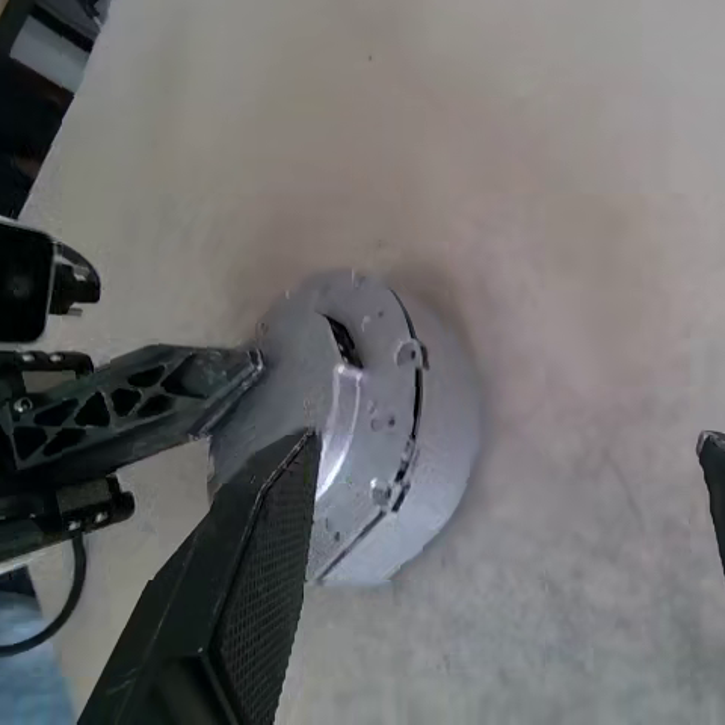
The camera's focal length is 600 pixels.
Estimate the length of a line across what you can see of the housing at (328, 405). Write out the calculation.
True size ≈ 7.8 cm
Endpoints: (257, 340), (449, 517)
Size in pixels = √((449 − 257)² + (517 − 340)²) = 261 px
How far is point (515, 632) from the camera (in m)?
0.15
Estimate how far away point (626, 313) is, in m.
0.16
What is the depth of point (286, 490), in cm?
8.5
